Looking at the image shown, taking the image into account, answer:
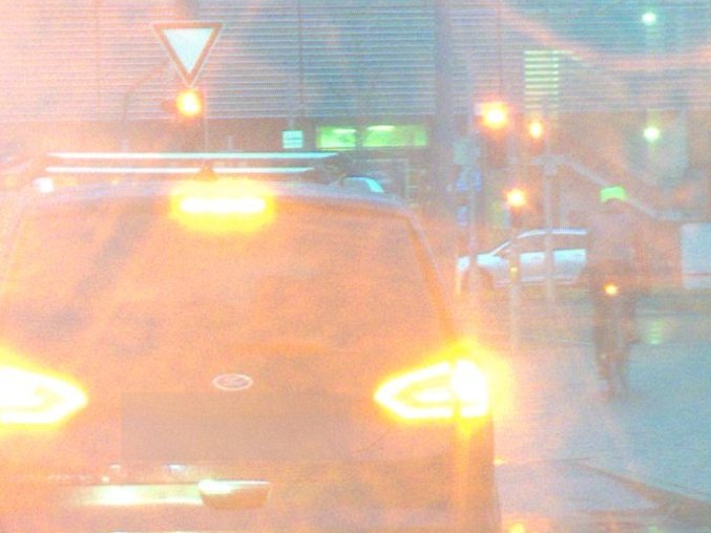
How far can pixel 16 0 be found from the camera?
40.4 m

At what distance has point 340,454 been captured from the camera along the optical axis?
1064 centimetres

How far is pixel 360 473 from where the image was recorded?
10619 mm

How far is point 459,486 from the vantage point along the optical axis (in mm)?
10732

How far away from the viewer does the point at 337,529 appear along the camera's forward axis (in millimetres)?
10625

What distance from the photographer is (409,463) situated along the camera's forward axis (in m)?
10.6

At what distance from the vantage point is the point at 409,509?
10.7 metres

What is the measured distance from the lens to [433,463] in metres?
10.7

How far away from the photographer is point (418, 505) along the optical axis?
35.2 feet
